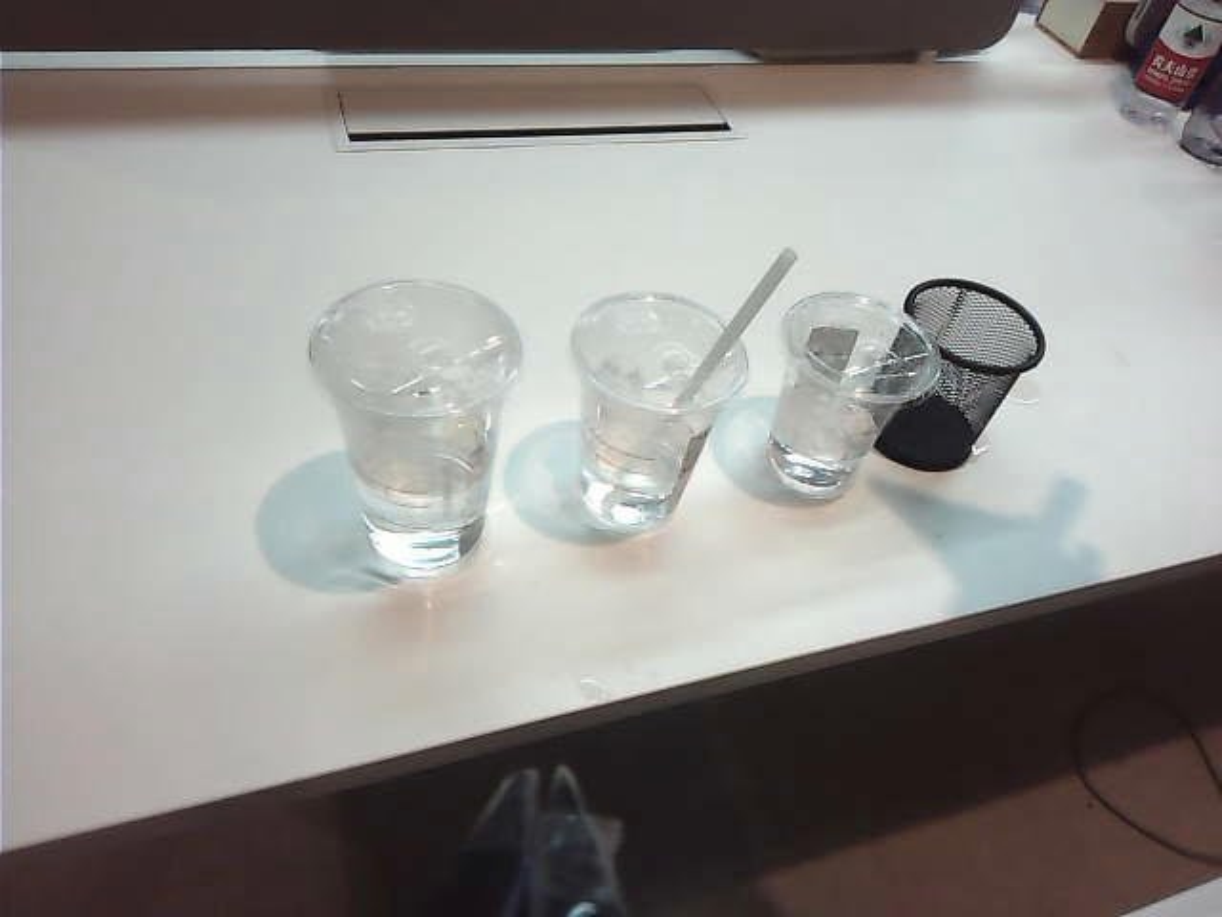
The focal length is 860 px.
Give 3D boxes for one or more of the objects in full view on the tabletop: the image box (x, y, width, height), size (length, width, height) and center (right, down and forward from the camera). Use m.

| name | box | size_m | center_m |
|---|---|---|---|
| clear plastic cup | [309, 281, 212, 296] | [0.091, 0.078, 0.150] | [-0.098, -0.004, 0.456] |
| clear plastic cup | [571, 292, 176, 239] | [0.086, 0.079, 0.127] | [0.018, -0.017, 0.503] |

